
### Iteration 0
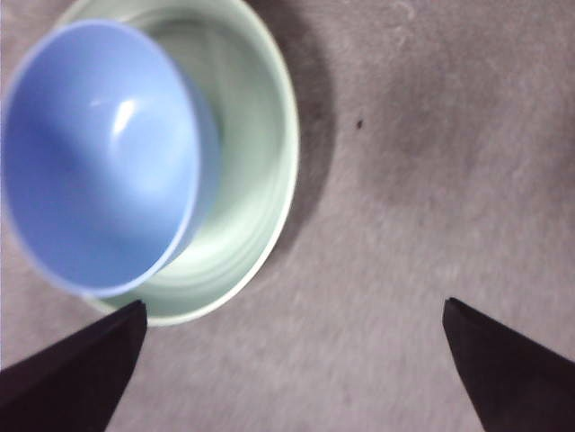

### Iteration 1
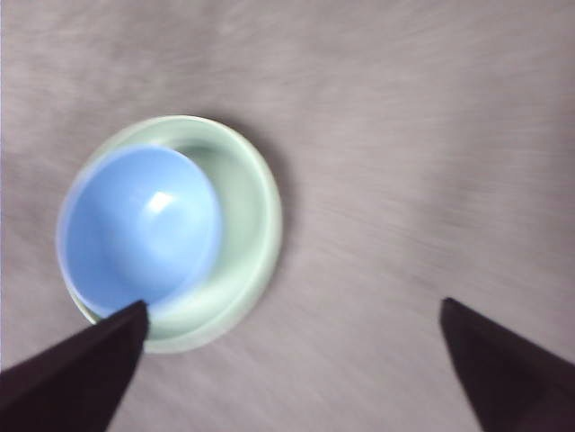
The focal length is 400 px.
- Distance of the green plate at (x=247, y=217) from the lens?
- That's 13.4 inches.
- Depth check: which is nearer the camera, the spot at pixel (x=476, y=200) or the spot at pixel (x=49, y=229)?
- Should be the spot at pixel (x=476, y=200).
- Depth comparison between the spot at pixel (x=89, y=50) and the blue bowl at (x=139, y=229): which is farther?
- The farther one is the spot at pixel (x=89, y=50).
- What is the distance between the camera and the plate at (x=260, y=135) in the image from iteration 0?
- 9.1 inches or so.
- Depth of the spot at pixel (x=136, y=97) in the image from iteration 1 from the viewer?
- The camera is 15.7 inches from the spot at pixel (x=136, y=97) in the image from iteration 1.
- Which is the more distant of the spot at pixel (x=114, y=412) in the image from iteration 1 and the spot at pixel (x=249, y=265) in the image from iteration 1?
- My answer is the spot at pixel (x=249, y=265) in the image from iteration 1.
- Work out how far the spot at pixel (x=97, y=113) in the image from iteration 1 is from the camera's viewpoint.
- Somewhere near 16.0 inches.
